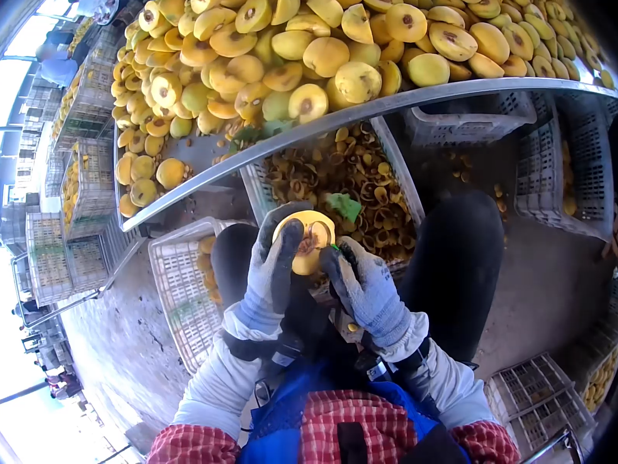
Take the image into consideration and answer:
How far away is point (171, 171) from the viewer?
428 mm

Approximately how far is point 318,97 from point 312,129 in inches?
2.17

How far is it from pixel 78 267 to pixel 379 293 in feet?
5.05

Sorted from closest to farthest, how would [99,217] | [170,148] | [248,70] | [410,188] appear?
1. [248,70]
2. [410,188]
3. [170,148]
4. [99,217]

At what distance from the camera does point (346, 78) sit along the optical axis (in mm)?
263

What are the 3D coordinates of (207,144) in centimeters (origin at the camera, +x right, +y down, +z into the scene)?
(-21.0, -18.5, 43.9)

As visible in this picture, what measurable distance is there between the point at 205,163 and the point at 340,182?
1.086 feet

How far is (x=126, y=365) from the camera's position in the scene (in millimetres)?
1442

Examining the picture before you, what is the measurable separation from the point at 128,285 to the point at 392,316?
163.8 centimetres

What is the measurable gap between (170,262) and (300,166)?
59.9 cm

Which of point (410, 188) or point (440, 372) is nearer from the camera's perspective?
point (440, 372)

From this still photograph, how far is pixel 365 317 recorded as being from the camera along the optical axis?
24.5 cm

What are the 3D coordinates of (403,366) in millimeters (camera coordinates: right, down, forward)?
(121, 166, 246)

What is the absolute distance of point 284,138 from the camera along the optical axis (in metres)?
0.33

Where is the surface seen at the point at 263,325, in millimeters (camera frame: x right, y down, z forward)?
(-53, 111, 265)

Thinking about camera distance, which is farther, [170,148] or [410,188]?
[170,148]

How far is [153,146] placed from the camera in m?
0.48

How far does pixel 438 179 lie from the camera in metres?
0.65

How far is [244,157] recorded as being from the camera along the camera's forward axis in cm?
35.0

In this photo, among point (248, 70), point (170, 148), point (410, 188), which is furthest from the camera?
point (170, 148)

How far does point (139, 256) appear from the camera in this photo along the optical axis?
1.18 metres

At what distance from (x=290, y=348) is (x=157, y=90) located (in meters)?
0.52
